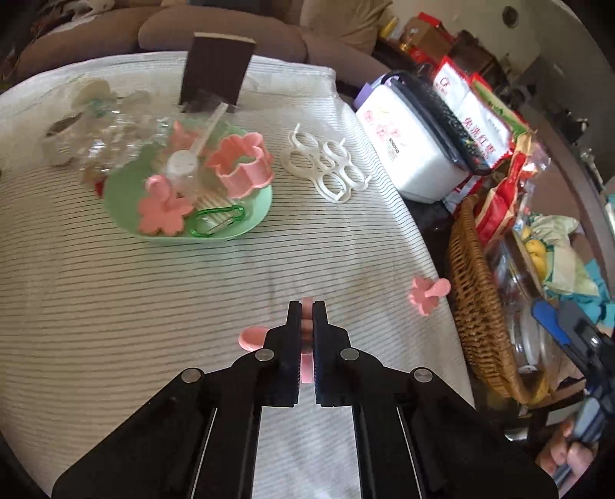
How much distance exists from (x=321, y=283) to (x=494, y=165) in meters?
0.285

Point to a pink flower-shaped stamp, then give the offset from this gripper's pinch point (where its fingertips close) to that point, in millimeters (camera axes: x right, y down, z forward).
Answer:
(252,340), offset (-31, 20, 1)

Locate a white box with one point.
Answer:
(408, 154)

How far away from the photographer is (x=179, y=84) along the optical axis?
22.9 centimetres

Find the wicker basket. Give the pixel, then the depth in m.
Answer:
(473, 299), 0.201 m

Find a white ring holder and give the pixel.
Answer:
(327, 165)

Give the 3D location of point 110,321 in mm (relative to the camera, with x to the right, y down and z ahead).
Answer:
(-122, 47, 106)

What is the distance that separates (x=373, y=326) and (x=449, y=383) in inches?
5.05

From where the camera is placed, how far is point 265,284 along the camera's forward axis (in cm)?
16.9

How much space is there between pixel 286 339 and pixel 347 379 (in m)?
0.030

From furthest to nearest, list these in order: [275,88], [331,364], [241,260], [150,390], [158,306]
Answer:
1. [275,88]
2. [241,260]
3. [158,306]
4. [150,390]
5. [331,364]

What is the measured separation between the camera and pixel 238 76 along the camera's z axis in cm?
20.3

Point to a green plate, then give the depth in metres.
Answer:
(256,209), 0.176 metres

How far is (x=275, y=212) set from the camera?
7.99 inches

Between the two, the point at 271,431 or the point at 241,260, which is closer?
the point at 271,431

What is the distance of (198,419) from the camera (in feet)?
0.170

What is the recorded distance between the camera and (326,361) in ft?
0.267

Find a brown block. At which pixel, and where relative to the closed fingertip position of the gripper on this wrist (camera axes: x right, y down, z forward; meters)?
[217, 73], offset (-0.093, -0.219, 0.057)

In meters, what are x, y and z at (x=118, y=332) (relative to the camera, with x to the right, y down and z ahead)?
(-0.117, 0.053, 0.108)

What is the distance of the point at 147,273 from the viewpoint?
0.132 meters

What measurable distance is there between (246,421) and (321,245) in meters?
0.167

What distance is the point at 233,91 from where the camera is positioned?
0.218 meters

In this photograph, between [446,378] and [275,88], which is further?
[275,88]
